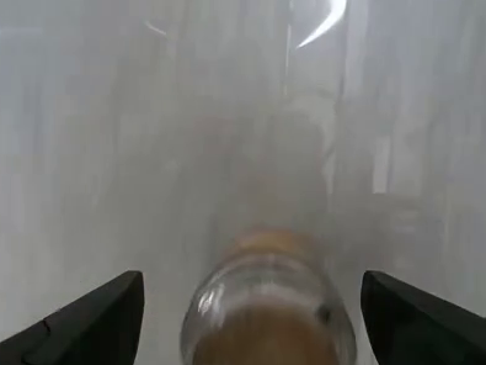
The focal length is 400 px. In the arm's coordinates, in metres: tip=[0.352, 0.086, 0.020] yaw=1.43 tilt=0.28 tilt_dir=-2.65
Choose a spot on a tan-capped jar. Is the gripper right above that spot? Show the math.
Tan-capped jar: at (268, 342)
Going straight down, the gripper lands at: (257, 291)
Error right in the picture: about 0.005 m
Error up in the picture: about -0.003 m
Picture right, in the arm's axes = (cos(yaw), sin(yaw)) = (cos(1.43), sin(1.43)) = (0.140, 0.990)
Picture up, in the arm's axes = (-sin(yaw), cos(yaw)) = (-0.990, 0.140)
Move = error right * picture right + error up * picture up = 0.005 * (0.140, 0.990) + (-0.003) * (-0.990, 0.140) = (0.004, 0.005) m
Goal = tip + move = (0.352, 0.086) + (0.004, 0.005) = (0.356, 0.091) m
Length of the move = sqrt(0.004^2 + 0.005^2) = 0.006 m
Lined up (within 0.02 m)? 0.006 < 0.02, so yes
